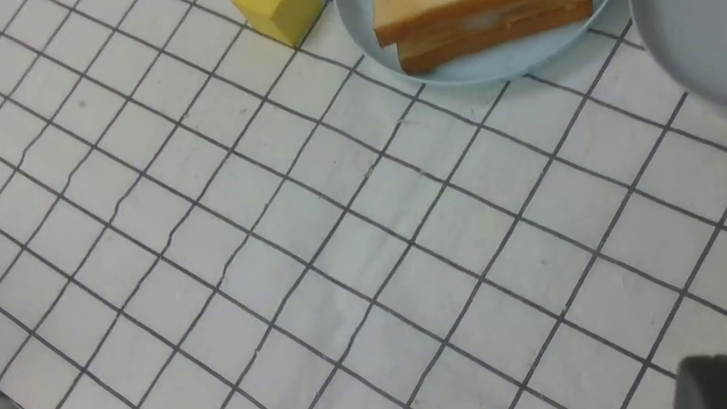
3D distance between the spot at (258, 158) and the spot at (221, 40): 101mm
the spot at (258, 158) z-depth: 528mm
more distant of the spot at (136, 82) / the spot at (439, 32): the spot at (136, 82)
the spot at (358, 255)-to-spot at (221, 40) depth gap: 100mm
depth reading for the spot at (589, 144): 450mm
